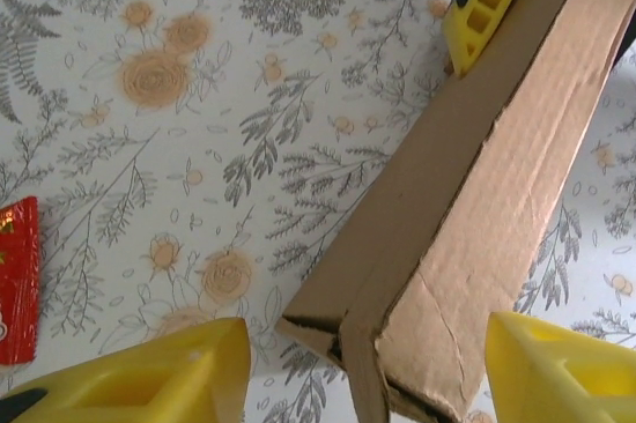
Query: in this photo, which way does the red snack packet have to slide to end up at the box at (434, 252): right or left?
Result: right
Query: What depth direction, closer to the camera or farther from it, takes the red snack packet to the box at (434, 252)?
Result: closer
